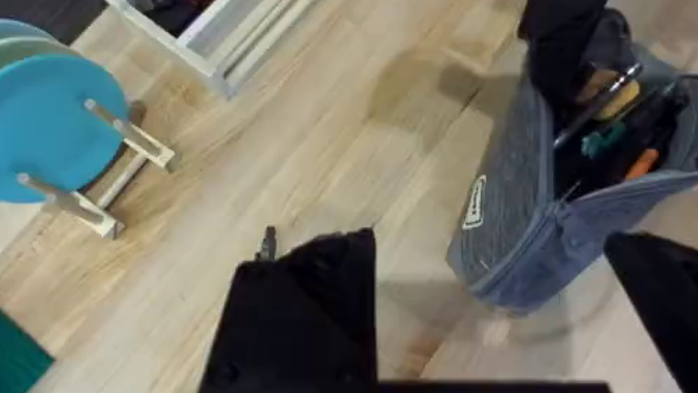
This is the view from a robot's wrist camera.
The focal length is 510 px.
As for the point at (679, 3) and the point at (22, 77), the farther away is the point at (679, 3).
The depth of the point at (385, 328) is 38cm.
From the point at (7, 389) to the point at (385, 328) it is 28cm.
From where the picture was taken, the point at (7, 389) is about 38cm away.
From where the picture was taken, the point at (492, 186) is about 35cm away.
